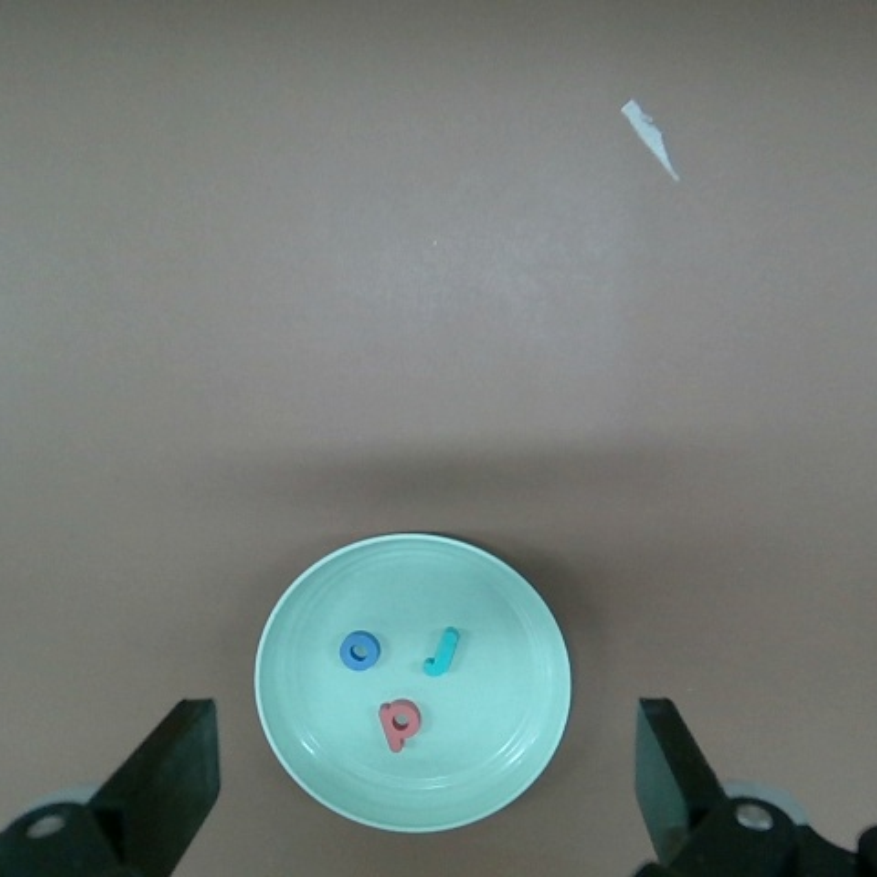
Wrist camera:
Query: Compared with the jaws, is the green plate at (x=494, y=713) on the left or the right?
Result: right
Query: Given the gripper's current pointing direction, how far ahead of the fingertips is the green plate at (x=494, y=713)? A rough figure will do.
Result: 29 centimetres
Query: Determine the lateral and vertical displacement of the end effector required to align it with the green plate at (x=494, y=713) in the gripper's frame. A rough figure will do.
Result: 2 centimetres right / 14 centimetres down
